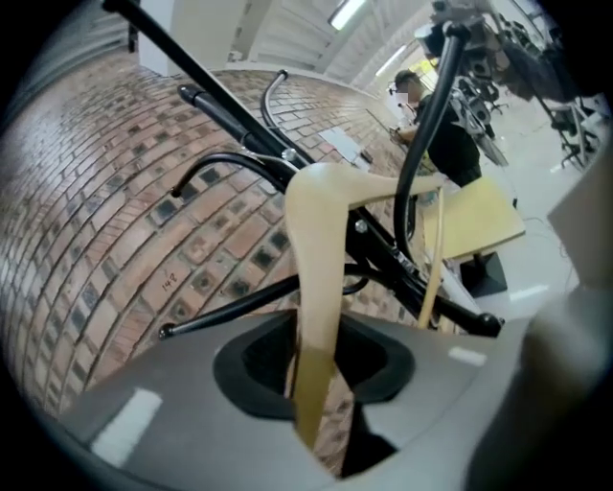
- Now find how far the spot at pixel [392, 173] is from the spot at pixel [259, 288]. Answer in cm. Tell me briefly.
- Around 117.9 cm.
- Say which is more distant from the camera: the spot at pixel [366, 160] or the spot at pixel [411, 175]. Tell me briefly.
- The spot at pixel [366, 160].
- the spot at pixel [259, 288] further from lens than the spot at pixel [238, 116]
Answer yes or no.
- yes
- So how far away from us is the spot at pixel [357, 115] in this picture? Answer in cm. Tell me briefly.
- Estimated at 119.3 cm.
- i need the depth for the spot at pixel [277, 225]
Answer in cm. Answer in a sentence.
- The spot at pixel [277, 225] sits about 35.9 cm away.
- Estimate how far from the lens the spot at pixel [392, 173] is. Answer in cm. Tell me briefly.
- Maybe 96.5 cm.
